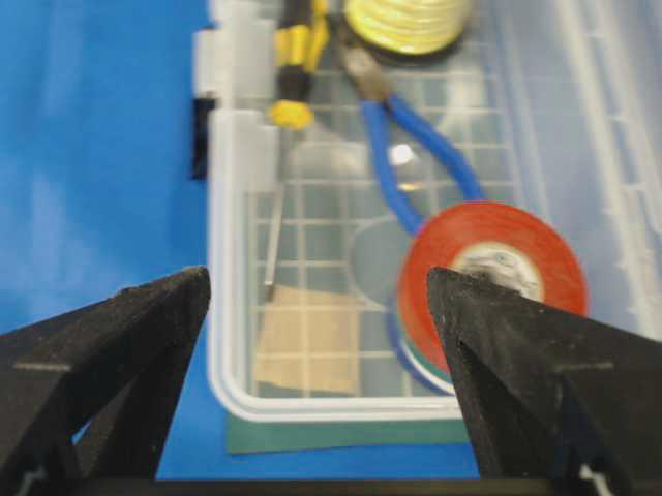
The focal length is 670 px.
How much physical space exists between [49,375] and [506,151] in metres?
0.348

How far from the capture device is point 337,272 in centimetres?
35.8

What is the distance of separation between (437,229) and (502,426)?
0.167 m

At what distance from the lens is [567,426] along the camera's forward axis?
0.292 feet

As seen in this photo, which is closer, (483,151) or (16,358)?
(16,358)

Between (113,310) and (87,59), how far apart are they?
1.077ft

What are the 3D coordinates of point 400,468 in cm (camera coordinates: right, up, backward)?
(3.5, -10.1, -32.1)

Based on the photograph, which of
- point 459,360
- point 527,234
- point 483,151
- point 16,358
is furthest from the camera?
point 483,151

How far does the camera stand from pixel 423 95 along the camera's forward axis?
1.333 ft

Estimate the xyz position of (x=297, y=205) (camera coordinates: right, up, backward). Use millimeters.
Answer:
(-16, 29, -372)

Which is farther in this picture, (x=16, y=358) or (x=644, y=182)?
(x=644, y=182)

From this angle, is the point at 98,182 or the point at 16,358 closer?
the point at 16,358

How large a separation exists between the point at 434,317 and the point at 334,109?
0.858 ft

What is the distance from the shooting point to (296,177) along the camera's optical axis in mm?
378

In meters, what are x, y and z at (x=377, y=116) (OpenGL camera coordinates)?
(0.029, 0.082, -0.388)

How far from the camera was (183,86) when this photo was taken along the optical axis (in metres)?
0.397

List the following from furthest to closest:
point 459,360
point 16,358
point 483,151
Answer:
point 483,151
point 459,360
point 16,358

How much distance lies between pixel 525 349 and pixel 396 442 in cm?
23.6

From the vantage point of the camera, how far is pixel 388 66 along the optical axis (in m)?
0.413

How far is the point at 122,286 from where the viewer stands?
0.347m

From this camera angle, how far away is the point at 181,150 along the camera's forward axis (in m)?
0.380

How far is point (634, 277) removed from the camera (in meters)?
0.290

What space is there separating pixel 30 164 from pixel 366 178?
0.186 m
